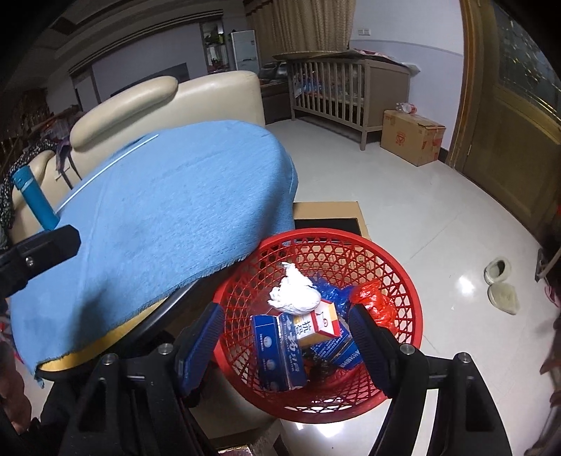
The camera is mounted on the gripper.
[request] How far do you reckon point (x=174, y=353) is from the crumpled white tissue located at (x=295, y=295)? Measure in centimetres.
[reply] 15.7
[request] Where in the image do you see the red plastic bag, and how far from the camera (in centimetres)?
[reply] (x=373, y=302), 21.8 cm
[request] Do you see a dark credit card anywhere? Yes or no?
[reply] No.
